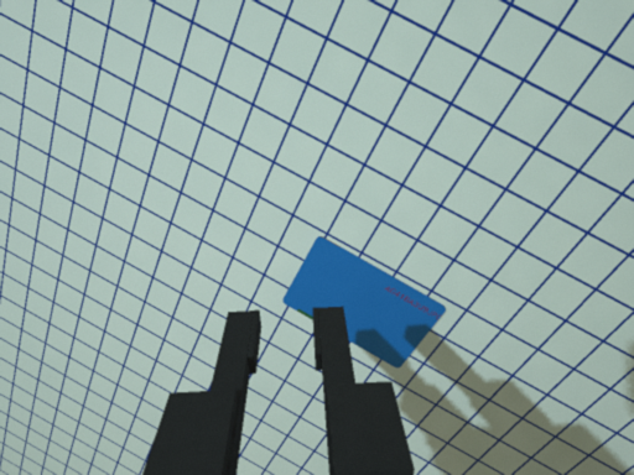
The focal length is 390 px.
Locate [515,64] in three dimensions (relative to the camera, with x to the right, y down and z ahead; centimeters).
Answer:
(9.0, -7.8, 17.6)

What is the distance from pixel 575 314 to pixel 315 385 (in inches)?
6.43

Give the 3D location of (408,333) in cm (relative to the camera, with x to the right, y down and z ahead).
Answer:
(5.5, 5.8, 23.6)

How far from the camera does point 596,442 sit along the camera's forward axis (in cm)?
23.3

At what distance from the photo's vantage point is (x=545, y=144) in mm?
184

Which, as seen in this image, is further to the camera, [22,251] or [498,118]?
[22,251]

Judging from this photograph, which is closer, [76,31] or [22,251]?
[76,31]

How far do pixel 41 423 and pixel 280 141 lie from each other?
1.159 ft

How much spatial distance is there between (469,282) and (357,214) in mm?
73

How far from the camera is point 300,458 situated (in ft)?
0.970

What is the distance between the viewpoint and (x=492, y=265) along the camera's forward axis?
0.691 feet

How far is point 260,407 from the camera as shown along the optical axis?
0.941 feet

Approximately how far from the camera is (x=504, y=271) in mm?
210

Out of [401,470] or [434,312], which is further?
[434,312]

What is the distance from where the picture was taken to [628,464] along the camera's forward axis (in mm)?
234

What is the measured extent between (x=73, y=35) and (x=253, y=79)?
10.9 cm

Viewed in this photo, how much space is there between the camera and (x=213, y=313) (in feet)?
0.873

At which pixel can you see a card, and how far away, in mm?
(367, 299), 234 mm
